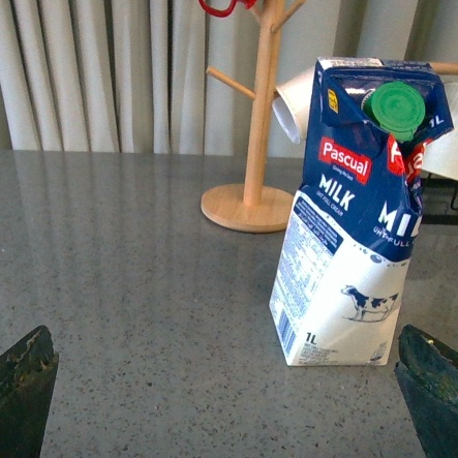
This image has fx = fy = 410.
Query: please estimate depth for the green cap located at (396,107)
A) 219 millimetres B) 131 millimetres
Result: A)
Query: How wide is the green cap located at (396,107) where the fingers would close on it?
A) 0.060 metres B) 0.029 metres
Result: B)
